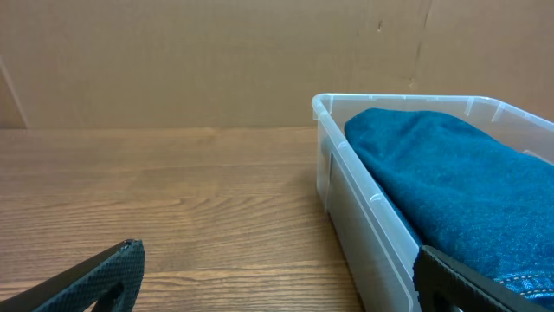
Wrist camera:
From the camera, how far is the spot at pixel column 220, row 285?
Approximately 27.9cm
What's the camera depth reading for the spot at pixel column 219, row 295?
Approximately 26.9cm
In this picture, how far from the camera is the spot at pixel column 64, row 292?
Approximately 6.2cm
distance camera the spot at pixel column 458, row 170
Approximately 26.3cm
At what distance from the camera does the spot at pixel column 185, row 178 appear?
Approximately 44.2cm
